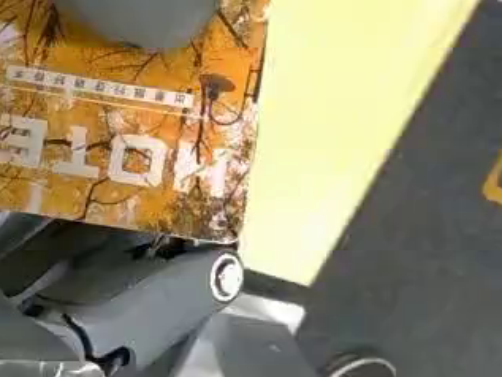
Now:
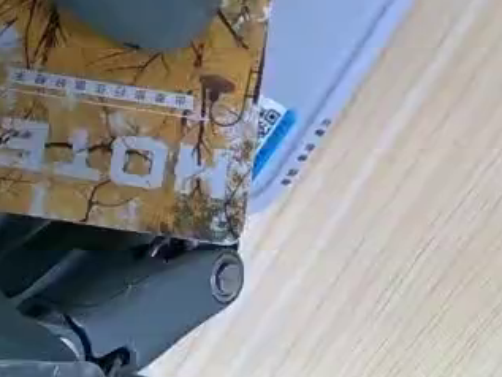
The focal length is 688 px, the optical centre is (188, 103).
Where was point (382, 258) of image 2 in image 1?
out of view
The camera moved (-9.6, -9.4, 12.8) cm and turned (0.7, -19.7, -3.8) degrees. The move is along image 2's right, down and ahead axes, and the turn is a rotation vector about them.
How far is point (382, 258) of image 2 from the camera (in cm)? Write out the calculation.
In image 1: out of view, so can't triangulate
Depth by eye ≈ 21.7 cm
